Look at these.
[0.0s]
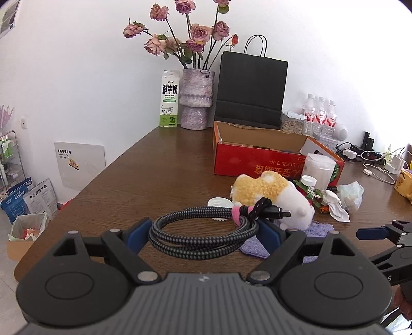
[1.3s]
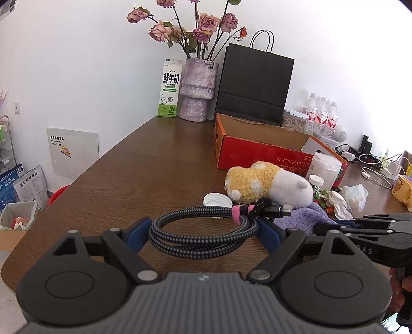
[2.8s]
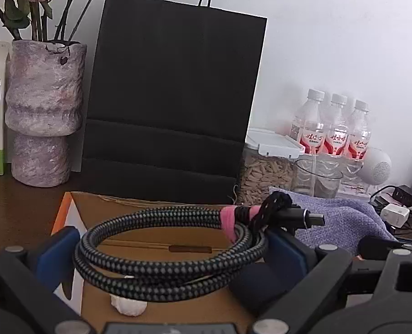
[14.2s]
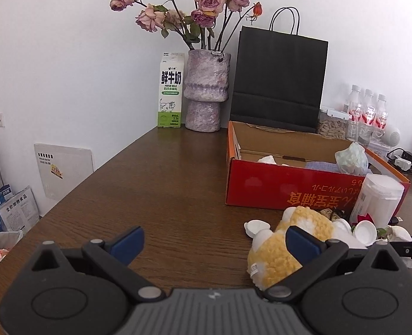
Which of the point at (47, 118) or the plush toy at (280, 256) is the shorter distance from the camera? The plush toy at (280, 256).
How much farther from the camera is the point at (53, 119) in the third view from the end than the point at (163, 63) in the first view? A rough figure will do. 11 centimeters.
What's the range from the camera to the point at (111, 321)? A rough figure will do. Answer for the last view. 4 centimeters.
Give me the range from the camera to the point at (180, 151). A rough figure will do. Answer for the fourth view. 49 centimeters.
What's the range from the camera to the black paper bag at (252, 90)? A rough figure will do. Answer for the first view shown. 66 centimeters.
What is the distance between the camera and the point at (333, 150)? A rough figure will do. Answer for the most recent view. 48 centimeters.
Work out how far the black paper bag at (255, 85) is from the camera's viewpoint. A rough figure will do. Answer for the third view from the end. 64 centimeters.
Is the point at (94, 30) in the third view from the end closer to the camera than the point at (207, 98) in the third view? No.
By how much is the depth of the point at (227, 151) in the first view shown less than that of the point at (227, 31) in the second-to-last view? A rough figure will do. 10 centimeters.
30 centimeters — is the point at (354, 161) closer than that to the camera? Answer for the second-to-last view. No.
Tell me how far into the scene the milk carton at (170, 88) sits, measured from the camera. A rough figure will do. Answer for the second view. 68 centimeters.
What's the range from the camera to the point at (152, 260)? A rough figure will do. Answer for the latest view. 21 centimeters.
